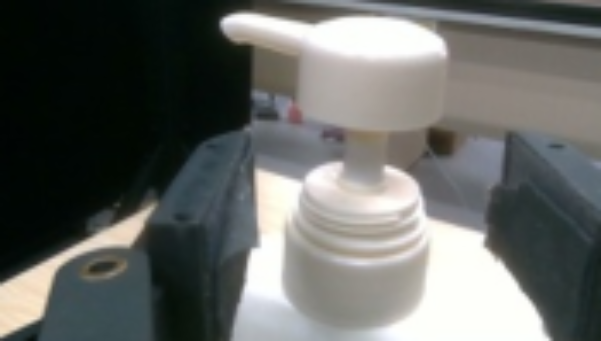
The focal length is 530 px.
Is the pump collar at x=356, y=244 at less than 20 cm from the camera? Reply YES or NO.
YES.
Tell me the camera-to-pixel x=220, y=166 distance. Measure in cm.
Approximately 8.8 cm.
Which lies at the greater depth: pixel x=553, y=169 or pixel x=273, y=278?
Pixel x=273, y=278.
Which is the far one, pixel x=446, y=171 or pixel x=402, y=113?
Pixel x=446, y=171.
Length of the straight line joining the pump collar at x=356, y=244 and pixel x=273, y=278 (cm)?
Approximately 2.7 cm.
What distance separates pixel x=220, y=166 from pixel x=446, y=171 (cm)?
Approximately 209.8 cm.
